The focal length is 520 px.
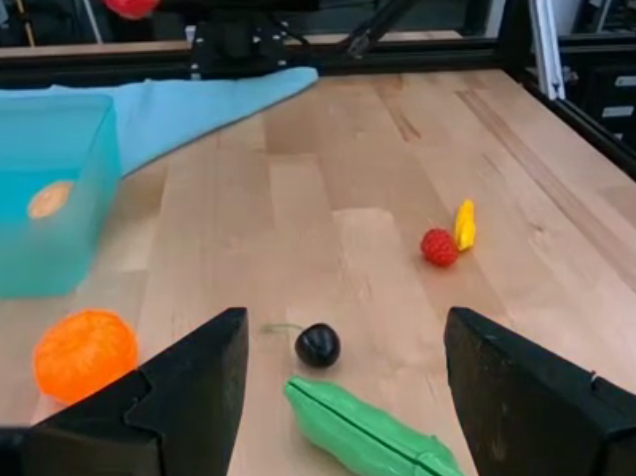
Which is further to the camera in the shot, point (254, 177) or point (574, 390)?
point (254, 177)

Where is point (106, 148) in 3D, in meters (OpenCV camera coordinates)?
(-0.168, -0.071, 0.403)

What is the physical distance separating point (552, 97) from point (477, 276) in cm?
35.3

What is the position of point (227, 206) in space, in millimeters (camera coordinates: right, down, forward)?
(-75, -26, 422)

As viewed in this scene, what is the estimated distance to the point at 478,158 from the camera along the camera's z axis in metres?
0.494

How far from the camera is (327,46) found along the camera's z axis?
673 millimetres

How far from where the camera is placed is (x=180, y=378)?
72 millimetres

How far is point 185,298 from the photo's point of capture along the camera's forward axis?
33.5cm

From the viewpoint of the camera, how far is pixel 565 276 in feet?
1.180

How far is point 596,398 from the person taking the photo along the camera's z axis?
0.068 m

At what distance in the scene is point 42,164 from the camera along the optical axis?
1.501 feet

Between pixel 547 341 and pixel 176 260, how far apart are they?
249 mm

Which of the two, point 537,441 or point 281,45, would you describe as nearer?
point 537,441

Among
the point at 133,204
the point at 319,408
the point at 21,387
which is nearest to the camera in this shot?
the point at 319,408

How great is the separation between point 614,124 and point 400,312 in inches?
23.38

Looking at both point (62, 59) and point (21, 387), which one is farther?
point (62, 59)

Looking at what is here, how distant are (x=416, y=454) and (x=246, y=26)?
21.60 inches

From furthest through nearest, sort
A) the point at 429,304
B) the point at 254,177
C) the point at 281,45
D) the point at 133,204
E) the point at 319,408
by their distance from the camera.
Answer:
the point at 281,45 → the point at 254,177 → the point at 133,204 → the point at 429,304 → the point at 319,408

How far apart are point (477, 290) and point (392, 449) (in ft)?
0.503

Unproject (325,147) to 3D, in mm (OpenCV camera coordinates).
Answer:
(7, -89, 507)

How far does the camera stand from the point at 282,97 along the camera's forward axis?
594 millimetres

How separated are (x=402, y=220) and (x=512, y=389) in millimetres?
334

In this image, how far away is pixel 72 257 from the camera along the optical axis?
0.327 metres
